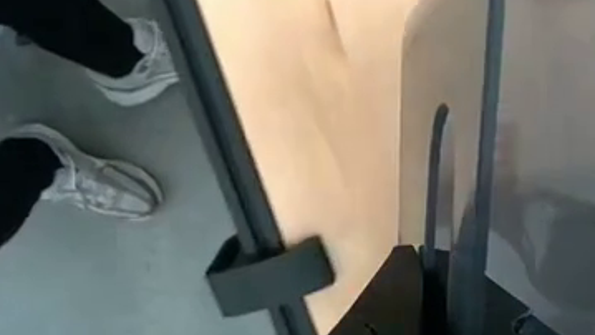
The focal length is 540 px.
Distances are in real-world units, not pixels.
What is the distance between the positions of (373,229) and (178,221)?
90.0cm

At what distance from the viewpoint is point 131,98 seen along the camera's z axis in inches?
42.05

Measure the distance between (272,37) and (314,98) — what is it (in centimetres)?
3.4

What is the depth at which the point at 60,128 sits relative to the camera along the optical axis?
1.097 m

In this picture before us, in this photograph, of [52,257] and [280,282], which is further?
[52,257]

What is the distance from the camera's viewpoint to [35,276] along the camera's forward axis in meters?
1.171

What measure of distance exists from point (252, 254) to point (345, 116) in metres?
0.084

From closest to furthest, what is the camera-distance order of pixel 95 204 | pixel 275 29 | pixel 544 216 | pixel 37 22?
pixel 544 216, pixel 275 29, pixel 37 22, pixel 95 204

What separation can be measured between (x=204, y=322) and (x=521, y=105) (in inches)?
42.11

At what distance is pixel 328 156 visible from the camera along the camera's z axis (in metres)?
0.262

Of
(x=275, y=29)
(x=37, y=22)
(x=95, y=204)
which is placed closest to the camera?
(x=275, y=29)

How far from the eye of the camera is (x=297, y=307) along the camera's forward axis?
0.278 meters

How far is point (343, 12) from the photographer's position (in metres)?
0.247

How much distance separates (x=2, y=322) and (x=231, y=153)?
44.94 inches

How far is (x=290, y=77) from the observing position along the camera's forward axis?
256 mm

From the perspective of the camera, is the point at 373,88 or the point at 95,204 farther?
the point at 95,204

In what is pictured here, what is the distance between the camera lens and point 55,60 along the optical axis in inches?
42.21

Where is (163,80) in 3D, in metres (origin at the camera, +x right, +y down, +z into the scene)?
(-0.247, -0.164, 1.062)

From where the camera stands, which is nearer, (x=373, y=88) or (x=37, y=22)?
(x=373, y=88)

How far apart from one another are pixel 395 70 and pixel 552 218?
0.324ft

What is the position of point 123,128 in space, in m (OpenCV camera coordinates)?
(-0.328, -0.074, 1.090)

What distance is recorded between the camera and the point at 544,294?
0.668 feet

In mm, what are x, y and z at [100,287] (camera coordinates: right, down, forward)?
(-398, 248, 1167)
